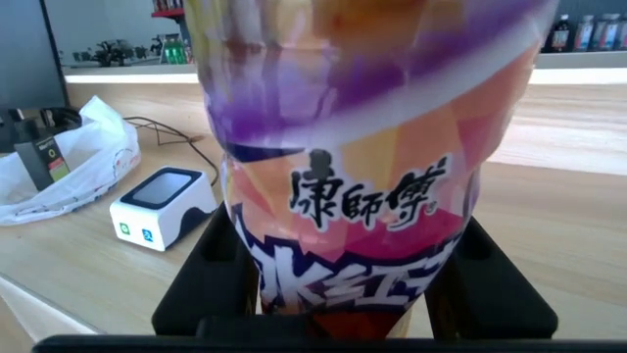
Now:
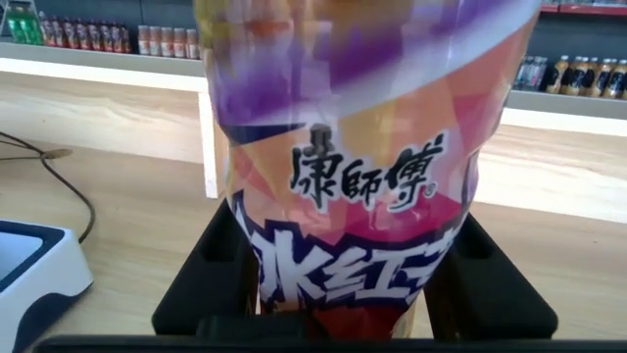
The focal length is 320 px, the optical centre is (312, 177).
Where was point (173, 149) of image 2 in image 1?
hidden
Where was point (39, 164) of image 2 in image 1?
[188, 145]
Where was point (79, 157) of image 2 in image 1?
[209, 140]
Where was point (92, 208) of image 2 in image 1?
[217, 171]
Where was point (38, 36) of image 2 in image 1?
[184, 59]
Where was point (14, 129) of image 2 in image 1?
[172, 124]
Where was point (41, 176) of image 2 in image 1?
[188, 152]
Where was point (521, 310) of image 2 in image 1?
on the gripper
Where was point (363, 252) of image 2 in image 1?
moved
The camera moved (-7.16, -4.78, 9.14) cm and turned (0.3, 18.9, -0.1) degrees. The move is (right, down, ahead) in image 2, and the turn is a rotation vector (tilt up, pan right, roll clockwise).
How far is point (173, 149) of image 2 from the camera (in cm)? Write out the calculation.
In image 1: hidden, so can't triangulate
Depth by eye ≈ 50.9 cm
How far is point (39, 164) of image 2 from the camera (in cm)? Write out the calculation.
In image 1: (188, 145)
Lens distortion: small
Without the rotation = (188, 145) rotated by (-0.3, -18.9, 0.1) degrees = (43, 140)
Shift in y = 140 - 164 = -24 px
Pixels from centre = 140 - 177 = -37 px
Depth = (focal length × move down - pixels from centre × move ahead) / shift = (320 × (-4.78) - (-37) × 9.14) / (-24) = (-1529.6 - (-338.18)) / (-24) = -1191.42 / (-24) = 49.6 cm
